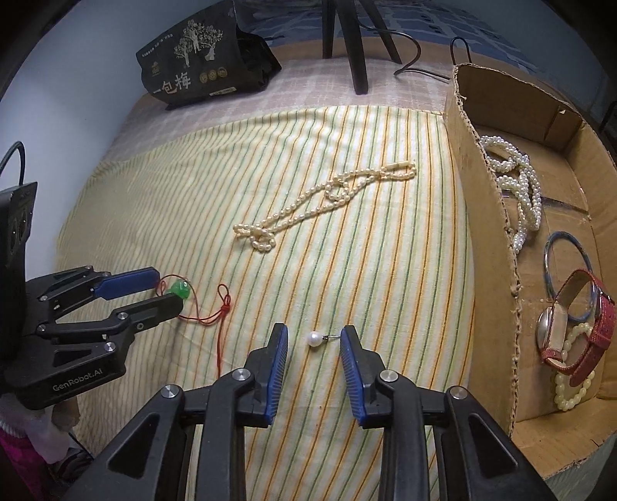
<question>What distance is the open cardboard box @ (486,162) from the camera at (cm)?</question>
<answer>7.9</answer>
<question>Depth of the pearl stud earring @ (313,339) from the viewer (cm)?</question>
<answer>13.0</answer>
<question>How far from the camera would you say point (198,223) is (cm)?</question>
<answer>18.4</answer>
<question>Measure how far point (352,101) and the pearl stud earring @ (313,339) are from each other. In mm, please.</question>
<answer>223</answer>
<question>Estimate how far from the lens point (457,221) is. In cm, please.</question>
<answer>13.4</answer>
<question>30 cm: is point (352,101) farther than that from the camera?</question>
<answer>no</answer>
